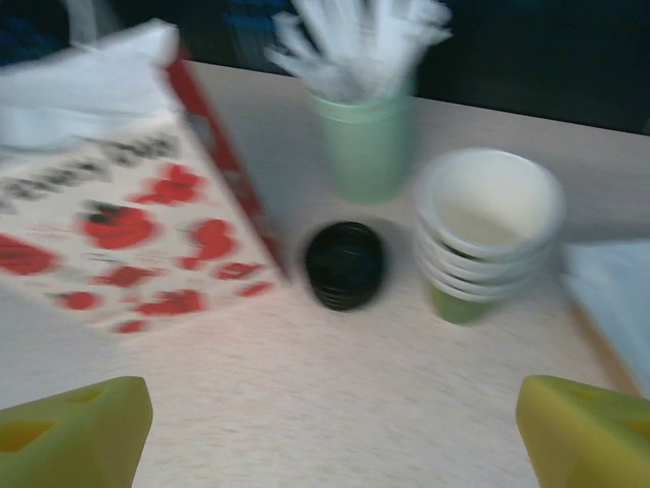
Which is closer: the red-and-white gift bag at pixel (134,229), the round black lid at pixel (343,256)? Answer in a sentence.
From the camera's viewpoint, the closer of the red-and-white gift bag at pixel (134,229) and the round black lid at pixel (343,256) is the red-and-white gift bag.

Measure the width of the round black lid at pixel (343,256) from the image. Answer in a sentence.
In reality, the round black lid at pixel (343,256) is 8.0 cm wide.

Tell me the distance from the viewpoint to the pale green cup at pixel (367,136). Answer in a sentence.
The pale green cup at pixel (367,136) appears at a camera distance of 41.2 cm.

